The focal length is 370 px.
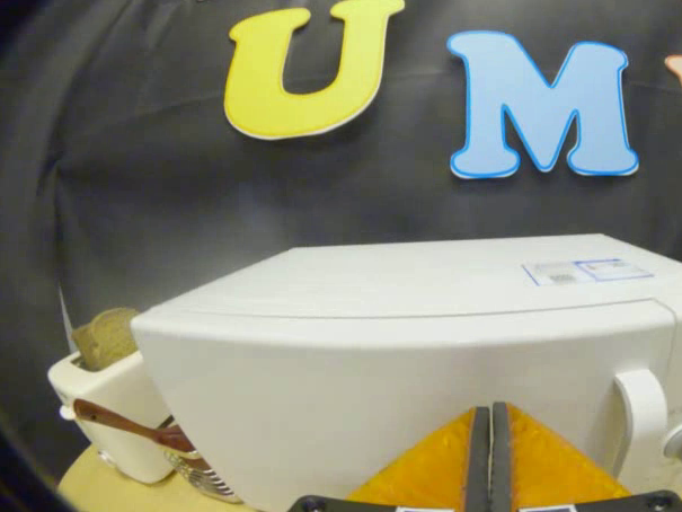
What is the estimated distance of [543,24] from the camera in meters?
0.48

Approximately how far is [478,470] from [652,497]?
54 millimetres

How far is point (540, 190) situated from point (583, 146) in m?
0.13

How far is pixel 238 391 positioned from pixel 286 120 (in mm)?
533

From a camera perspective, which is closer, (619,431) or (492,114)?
(619,431)

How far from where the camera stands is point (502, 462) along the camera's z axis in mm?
89

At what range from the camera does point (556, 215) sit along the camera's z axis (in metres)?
0.52

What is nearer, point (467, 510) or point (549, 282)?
point (467, 510)

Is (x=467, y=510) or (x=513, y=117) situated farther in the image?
(x=513, y=117)

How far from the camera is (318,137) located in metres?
0.59

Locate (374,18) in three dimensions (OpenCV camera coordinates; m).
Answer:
(0.011, -0.497, 0.546)

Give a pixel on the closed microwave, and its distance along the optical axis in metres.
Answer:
(442, 365), 0.151 metres

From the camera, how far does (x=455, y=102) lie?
1.751 feet

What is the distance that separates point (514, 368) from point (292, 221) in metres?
0.51

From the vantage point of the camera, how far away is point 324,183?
59.7cm

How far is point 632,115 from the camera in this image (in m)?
0.46

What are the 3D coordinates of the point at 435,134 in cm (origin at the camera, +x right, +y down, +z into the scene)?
(14.4, -22.8, 54.9)

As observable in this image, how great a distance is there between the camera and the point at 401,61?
0.55 metres
